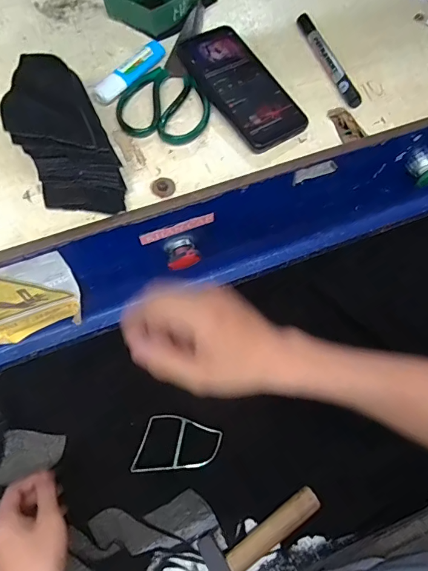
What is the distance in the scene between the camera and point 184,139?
1.415 ft

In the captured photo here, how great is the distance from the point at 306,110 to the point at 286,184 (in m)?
0.094

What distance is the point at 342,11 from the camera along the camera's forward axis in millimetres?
495

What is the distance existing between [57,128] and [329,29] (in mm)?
359

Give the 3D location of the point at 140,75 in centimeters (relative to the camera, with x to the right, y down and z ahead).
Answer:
(-8.1, -23.0, 44.5)

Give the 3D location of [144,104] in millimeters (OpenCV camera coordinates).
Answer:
(-74, -195, 439)

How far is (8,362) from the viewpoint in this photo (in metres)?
0.543

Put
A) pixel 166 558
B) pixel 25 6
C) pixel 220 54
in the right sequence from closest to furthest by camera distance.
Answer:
pixel 220 54
pixel 25 6
pixel 166 558

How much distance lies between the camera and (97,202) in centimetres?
39.0

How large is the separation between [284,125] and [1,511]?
501 mm

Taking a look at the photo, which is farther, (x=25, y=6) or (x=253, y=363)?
(x=25, y=6)

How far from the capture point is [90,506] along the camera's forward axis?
564 mm

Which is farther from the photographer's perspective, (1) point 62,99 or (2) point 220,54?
(2) point 220,54

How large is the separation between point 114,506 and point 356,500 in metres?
0.335

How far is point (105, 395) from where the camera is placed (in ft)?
1.984

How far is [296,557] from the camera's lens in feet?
1.874

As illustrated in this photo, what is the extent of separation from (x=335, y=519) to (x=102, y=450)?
1.110 ft

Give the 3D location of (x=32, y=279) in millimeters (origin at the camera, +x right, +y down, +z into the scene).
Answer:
(-183, -7, 421)

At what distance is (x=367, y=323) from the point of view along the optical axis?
2.074ft

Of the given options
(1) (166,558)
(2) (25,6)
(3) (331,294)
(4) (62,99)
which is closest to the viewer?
(4) (62,99)

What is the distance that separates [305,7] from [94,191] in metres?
0.364

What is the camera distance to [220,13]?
49.6 centimetres

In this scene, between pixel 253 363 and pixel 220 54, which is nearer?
pixel 253 363
